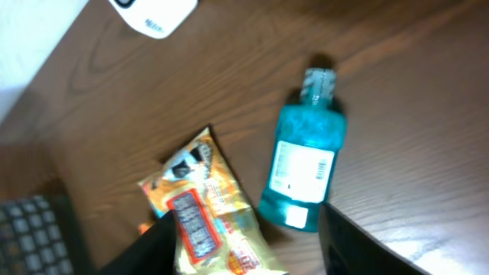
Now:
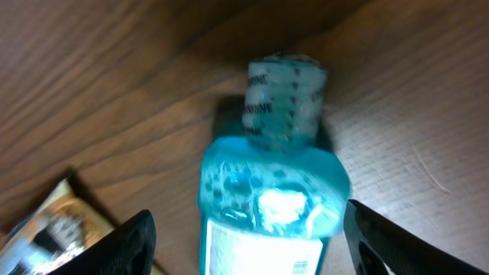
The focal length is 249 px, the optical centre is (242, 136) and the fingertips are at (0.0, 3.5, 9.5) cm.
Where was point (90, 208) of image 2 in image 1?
[215, 145]
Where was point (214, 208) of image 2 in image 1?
[282, 134]
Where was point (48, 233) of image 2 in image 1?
[197, 149]
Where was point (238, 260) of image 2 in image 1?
[291, 159]
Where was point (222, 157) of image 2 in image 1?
[290, 108]
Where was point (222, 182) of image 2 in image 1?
[288, 120]
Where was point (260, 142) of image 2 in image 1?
[307, 100]
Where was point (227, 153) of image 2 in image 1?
[292, 107]
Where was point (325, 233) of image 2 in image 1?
[335, 147]
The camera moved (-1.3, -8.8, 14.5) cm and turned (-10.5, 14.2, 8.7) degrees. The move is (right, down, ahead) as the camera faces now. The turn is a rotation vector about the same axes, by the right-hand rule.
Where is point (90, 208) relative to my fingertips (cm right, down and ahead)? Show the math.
In image 1: (215, 145)
Lens distortion: small
With the camera's turn undone = (215, 145) rotated by (10.5, -14.2, -8.7) degrees = (147, 107)
Parallax in y = 107 - 208 = -101 px
Pixels from centre = 107 - 136 = -29 px
Depth = (focal length × move down - pixels from centre × move ahead) / parallax = (249 × (-8.8) - (-29) × 14.5) / (-101) = (-2191.2 - (-420.5)) / (-101) = -1770.7 / (-101) = 17.5 cm
Right of the camera ≈ -10.8 cm
Down from the camera ≈ 5.2 cm
From the fingertips = (right, down, depth) - fingertips = (-10.8, 5.2, 17.5) - (0.0, 3.5, 9.5) = (-10.8, 1.7, 8.0) cm
Between the fingers? no
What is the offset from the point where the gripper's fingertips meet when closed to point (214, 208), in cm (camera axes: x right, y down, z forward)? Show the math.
In image 1: (282, 134)
Lens distortion: small
With the camera's turn undone = (282, 134) rotated by (10.5, -14.2, -8.7) degrees = (216, 87)
Parallax in y = 87 - 208 = -121 px
Pixels from centre = 87 - 136 = -49 px
Depth = (focal length × move down - pixels from centre × move ahead) / parallax = (249 × (-8.8) - (-49) × 14.5) / (-121) = (-2191.2 - (-710.5)) / (-121) = -1480.7 / (-121) = 12.2 cm
Right of the camera = (x - centre x) × depth / focal length = (214 - 242) × 12.2 / 249 = -1.4 cm
Down from the camera = (y - centre y) × depth / focal length = (208 - 136) × 12.2 / 249 = 3.5 cm
From the fingertips = (right, down, depth) - fingertips = (-1.4, 3.5, 12.2) - (0.0, 3.5, 9.5) = (-1.4, 0.0, 2.7) cm
Between the fingers? no
